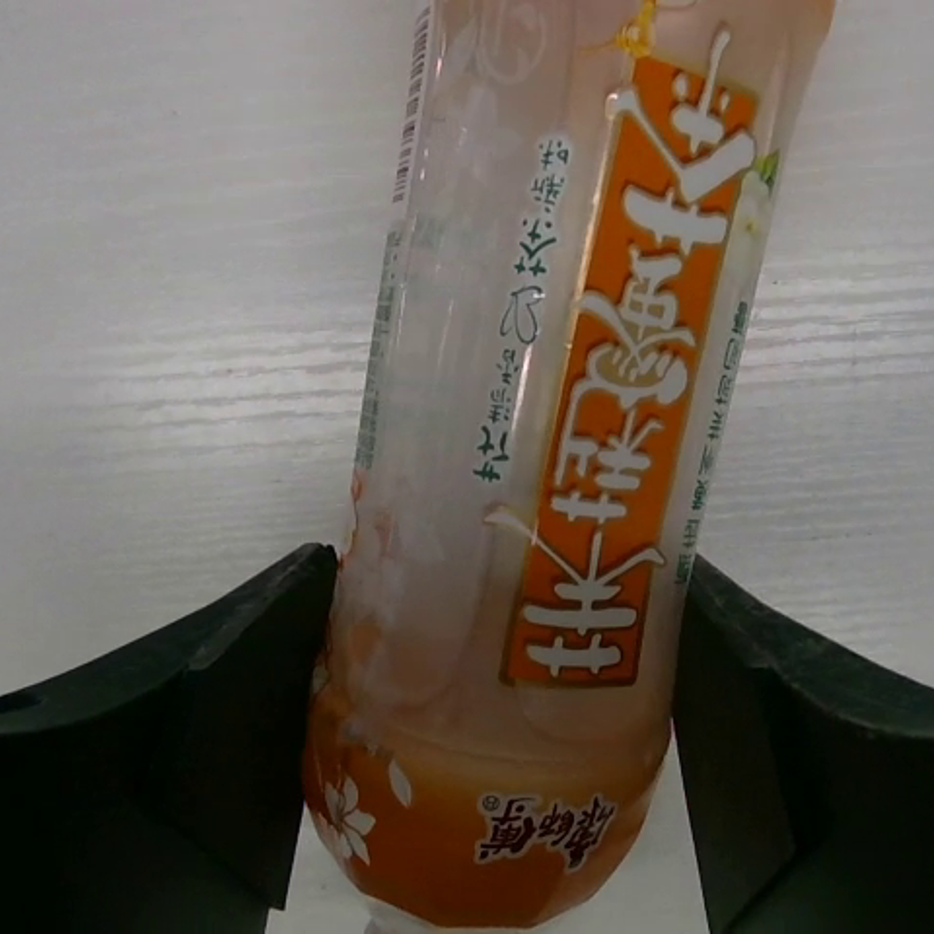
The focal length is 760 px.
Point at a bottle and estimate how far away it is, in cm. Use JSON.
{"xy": [590, 166], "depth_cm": 9.4}
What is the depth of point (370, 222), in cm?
15.5
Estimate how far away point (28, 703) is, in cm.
7.5
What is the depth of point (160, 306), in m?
0.155
